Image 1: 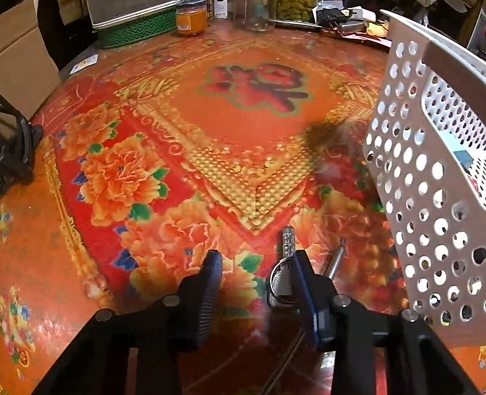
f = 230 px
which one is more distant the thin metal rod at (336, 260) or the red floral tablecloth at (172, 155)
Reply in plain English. Looks like the red floral tablecloth.
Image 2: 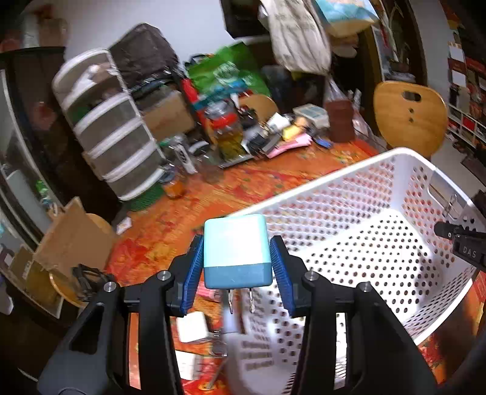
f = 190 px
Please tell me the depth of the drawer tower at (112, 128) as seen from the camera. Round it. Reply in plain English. 18 inches.
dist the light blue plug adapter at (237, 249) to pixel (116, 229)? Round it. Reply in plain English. I get 26 inches.
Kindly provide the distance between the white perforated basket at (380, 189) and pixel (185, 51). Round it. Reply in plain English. Looks like 54 inches.
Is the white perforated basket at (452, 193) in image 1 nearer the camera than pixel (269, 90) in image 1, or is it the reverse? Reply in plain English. It's the white perforated basket at (452, 193) in image 1.
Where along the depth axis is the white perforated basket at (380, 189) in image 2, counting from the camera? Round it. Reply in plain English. It's 9 inches away.
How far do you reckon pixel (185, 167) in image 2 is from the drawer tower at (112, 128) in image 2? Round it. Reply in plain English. Roughly 12 inches.
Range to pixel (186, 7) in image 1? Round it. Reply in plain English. About 12 inches from the camera.
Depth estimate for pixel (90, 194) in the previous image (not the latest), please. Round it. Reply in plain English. It's about 7 inches away.
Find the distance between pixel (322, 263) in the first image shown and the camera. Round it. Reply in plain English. Close to 6 inches.
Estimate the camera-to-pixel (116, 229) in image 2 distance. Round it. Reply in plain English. 23 inches or so.
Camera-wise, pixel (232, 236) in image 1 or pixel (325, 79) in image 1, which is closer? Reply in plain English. That would be pixel (232, 236) in image 1.
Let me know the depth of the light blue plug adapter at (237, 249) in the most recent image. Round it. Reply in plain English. Close to 4 inches.
